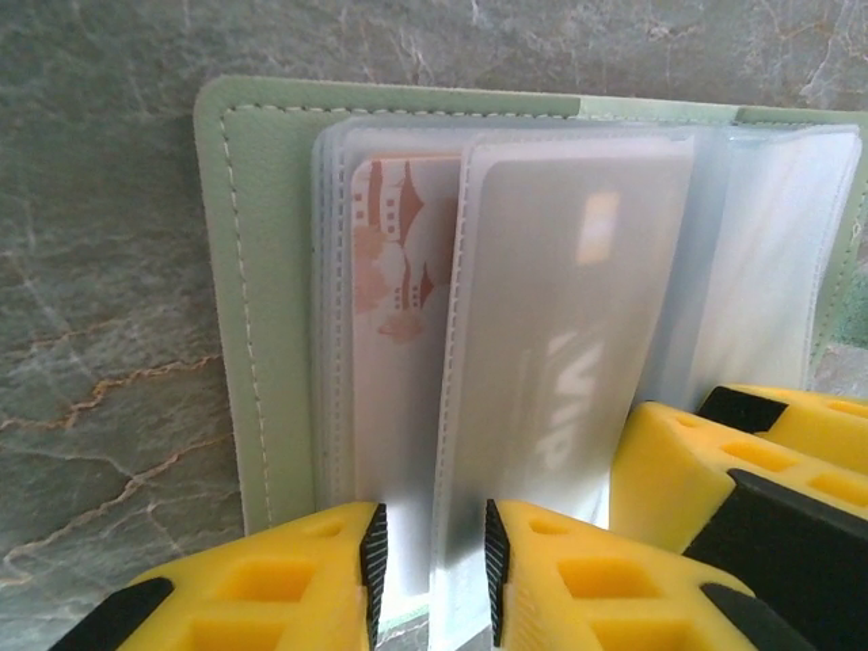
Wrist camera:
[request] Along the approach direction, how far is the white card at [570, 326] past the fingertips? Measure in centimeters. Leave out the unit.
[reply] 1.5
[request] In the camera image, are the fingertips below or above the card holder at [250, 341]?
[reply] below
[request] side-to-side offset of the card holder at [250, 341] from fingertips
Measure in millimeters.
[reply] 27 to the left
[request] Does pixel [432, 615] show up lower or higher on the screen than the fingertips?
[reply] lower
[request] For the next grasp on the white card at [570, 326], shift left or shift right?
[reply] right
